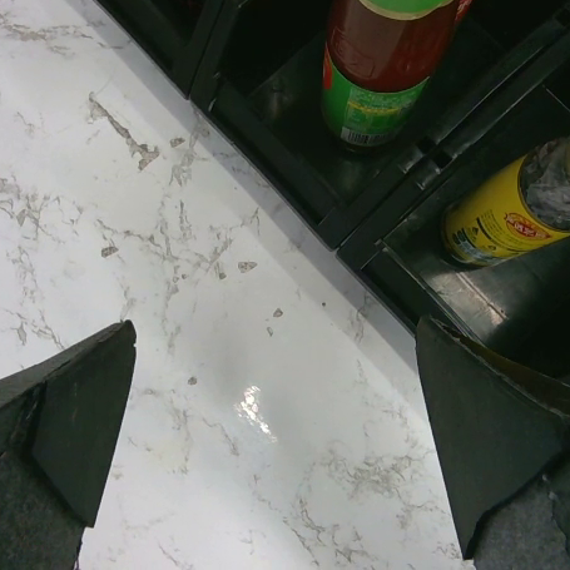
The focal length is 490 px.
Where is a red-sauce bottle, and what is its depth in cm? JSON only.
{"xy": [392, 18], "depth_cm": 17.3}
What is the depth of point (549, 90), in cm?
29.4
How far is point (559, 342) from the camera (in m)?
0.246
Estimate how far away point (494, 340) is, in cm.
28.1
